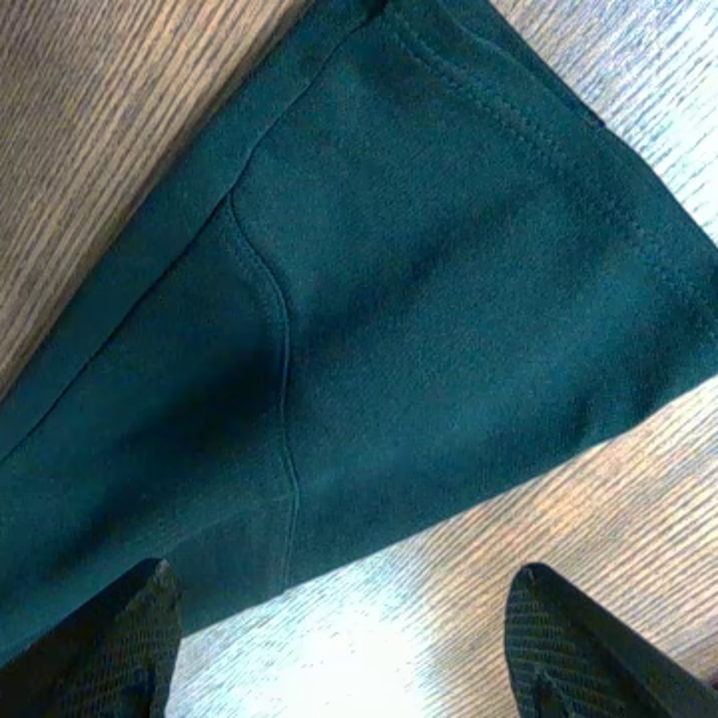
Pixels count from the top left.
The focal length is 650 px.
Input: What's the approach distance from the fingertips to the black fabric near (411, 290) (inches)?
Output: 3.3
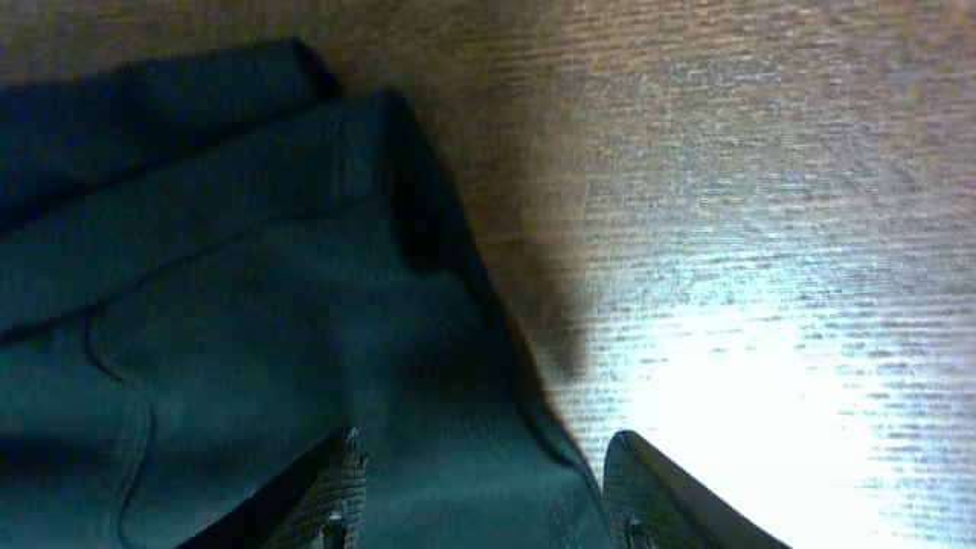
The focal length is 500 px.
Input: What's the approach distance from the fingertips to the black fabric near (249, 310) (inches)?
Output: 0.9
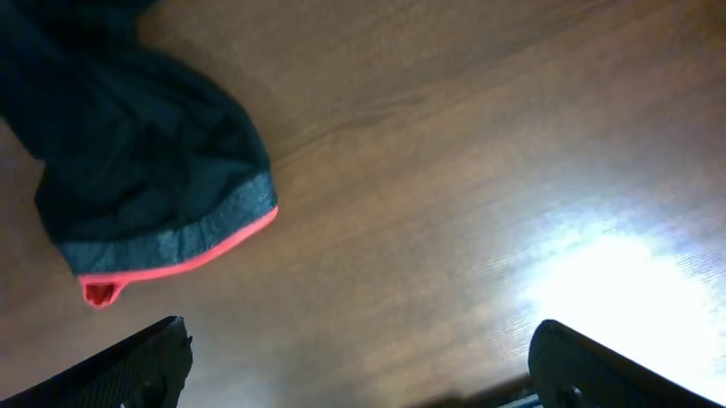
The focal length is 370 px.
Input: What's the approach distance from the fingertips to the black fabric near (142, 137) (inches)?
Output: 12.0
